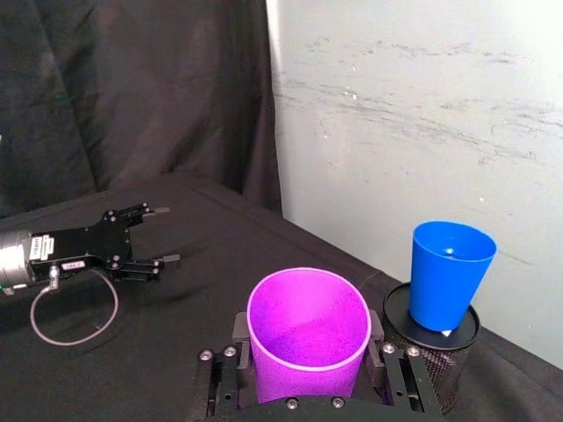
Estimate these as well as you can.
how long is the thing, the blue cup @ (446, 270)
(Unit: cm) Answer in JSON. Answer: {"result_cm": 9.5}
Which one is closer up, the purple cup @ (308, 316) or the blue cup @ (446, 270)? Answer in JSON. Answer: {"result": "purple cup"}
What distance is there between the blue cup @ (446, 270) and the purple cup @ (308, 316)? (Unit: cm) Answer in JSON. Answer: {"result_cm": 14.6}
